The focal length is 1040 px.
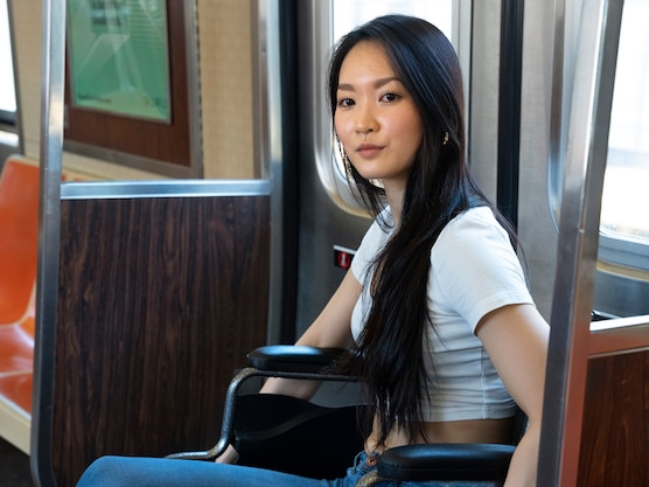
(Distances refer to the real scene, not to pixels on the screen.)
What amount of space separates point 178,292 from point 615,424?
5.62 ft

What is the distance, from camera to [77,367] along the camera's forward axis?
9.21 feet

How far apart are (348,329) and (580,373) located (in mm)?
964

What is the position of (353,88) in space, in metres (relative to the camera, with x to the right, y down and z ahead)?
(0.05, -0.29, 1.98)

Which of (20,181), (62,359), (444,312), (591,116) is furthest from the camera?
(20,181)

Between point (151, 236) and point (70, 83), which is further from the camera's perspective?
point (70, 83)

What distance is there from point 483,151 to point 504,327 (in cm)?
87

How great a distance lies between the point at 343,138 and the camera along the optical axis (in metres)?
1.99

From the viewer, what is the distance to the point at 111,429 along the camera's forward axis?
2916 mm

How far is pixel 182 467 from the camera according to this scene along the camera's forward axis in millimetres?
1963

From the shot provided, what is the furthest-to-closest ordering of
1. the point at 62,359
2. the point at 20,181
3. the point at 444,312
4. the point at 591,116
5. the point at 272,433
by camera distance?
the point at 20,181, the point at 62,359, the point at 272,433, the point at 444,312, the point at 591,116

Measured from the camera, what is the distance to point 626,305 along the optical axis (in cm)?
210

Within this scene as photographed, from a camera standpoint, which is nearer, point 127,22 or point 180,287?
point 180,287

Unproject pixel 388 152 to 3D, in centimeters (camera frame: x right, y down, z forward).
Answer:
(12, -17, 191)

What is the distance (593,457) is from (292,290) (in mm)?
1833

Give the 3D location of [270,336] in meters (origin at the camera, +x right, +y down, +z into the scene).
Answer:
(-0.17, 0.29, 3.21)

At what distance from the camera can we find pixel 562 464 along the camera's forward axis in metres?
1.45

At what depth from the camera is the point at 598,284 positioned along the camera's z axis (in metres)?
2.14

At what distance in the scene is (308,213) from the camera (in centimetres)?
319

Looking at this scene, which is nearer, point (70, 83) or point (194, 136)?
point (194, 136)

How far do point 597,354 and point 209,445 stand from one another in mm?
1900

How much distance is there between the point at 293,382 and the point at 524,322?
0.88 metres

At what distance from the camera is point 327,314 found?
234cm
